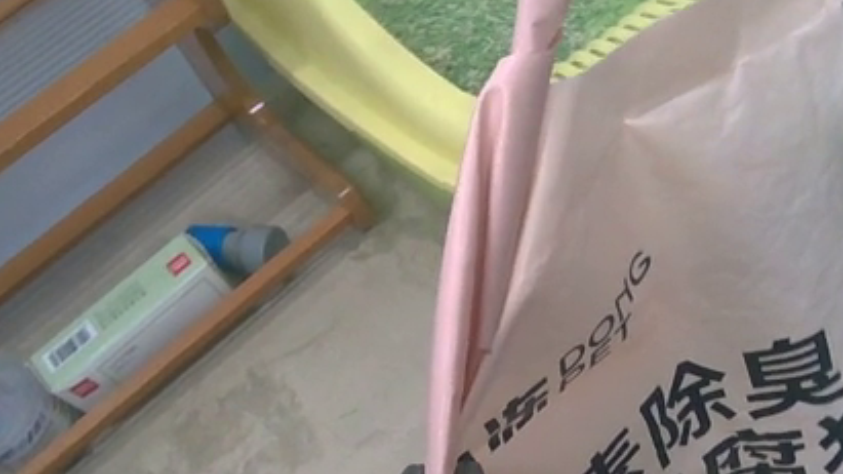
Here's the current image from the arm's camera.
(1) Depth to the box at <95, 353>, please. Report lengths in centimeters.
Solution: Roughly 44.2cm.
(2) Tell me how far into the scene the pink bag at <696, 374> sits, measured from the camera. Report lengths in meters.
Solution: Somewhere near 0.177m.
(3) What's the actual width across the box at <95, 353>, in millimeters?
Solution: That'd be about 42mm.
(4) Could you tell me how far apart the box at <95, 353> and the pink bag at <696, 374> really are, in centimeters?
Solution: Close to 37.5cm.
